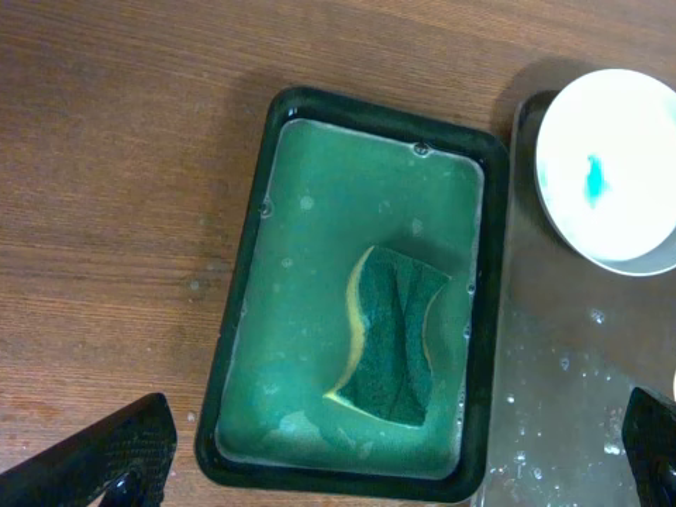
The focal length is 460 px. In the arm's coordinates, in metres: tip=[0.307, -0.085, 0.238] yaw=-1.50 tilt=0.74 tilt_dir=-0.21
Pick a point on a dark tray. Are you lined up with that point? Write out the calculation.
Dark tray: pixel (542, 380)
Going straight down, the gripper lands at: (318, 382)
Error right in the image ≈ 0.181 m
Error up in the image ≈ 0.001 m
Image right, in the arm's axes = (cos(yaw), sin(yaw)) = (cos(-1.50), sin(-1.50)) = (0.071, -0.997)
Image up, in the arm's axes = (-sin(yaw), cos(yaw)) = (0.997, 0.071)
Move = error right * image right + error up * image up = 0.181 * (0.071, -0.997) + 0.001 * (0.997, 0.071) = (0.014, -0.180) m
Target = tip + move = (0.307, -0.085) + (0.014, -0.180) = (0.321, -0.265) m
Length of the move = sqrt(0.014^2 + (-0.180)^2) = 0.181 m
Lined up (within 0.02 m)? 0.181 >= 0.02, so no
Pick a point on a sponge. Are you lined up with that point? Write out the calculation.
Sponge: pixel (395, 338)
Going straight down, the gripper lands at: (318, 382)
Error right in the image ≈ 0.051 m
Error up in the image ≈ 0.030 m
Image right, in the arm's axes = (cos(yaw), sin(yaw)) = (cos(-1.50), sin(-1.50)) = (0.071, -0.997)
Image up, in the arm's axes = (-sin(yaw), cos(yaw)) = (0.997, 0.071)
Move = error right * image right + error up * image up = 0.051 * (0.071, -0.997) + 0.030 * (0.997, 0.071) = (0.034, -0.049) m
Target = tip + move = (0.307, -0.085) + (0.034, -0.049) = (0.341, -0.134) m
Length of the move = sqrt(0.034^2 + (-0.049)^2) = 0.060 m
Lined up (within 0.02 m)? 0.060 >= 0.02, so no
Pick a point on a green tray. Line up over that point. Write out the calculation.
Green tray: pixel (254, 227)
Going straight down, the gripper lands at: (318, 382)
Error right in the image ≈ -0.052 m
Error up in the image ≈ 0.110 m
Image right, in the arm's axes = (cos(yaw), sin(yaw)) = (cos(-1.50), sin(-1.50)) = (0.071, -0.997)
Image up, in the arm's axes = (-sin(yaw), cos(yaw)) = (0.997, 0.071)
Move = error right * image right + error up * image up = -0.052 * (0.071, -0.997) + 0.110 * (0.997, 0.071) = (0.106, 0.060) m
Target = tip + move = (0.307, -0.085) + (0.106, 0.060) = (0.413, -0.025) m
Length of the move = sqrt(0.106^2 + 0.060^2) = 0.122 m
Already lined up (within 0.02 m)? 0.122 >= 0.02, so no
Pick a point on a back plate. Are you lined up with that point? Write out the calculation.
Back plate: pixel (627, 169)
Going straight down, the gripper lands at: (318, 382)
Error right in the image ≈ 0.284 m
Error up in the image ≈ 0.197 m
Image right, in the arm's axes = (cos(yaw), sin(yaw)) = (cos(-1.50), sin(-1.50)) = (0.071, -0.997)
Image up, in the arm's axes = (-sin(yaw), cos(yaw)) = (0.997, 0.071)
Move = error right * image right + error up * image up = 0.284 * (0.071, -0.997) + 0.197 * (0.997, 0.071) = (0.217, -0.269) m
Target = tip + move = (0.307, -0.085) + (0.217, -0.269) = (0.524, -0.354) m
Length of the move = sqrt(0.217^2 + (-0.269)^2) = 0.346 m
Lined up (within 0.02 m)? 0.346 >= 0.02, so no
